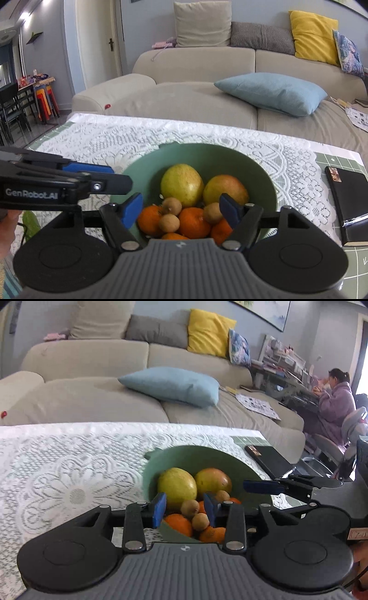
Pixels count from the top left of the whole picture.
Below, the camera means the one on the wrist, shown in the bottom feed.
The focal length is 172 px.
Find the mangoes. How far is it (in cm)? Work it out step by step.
Position in the image: (176, 485)
Endpoints: (167, 470), (185, 501)
Apparent size = sqrt((185 - 167)**2 + (501 - 470)**2) = 36 px
Real size ~ 5.5 cm
Distance = focal length * real size / apparent size = 172 * 5.5 / 36 = 26.3 cm
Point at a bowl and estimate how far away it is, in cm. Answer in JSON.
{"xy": [195, 459], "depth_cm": 31.0}
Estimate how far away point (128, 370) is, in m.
1.014
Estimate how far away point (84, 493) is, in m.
0.255
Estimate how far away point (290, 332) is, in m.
1.351
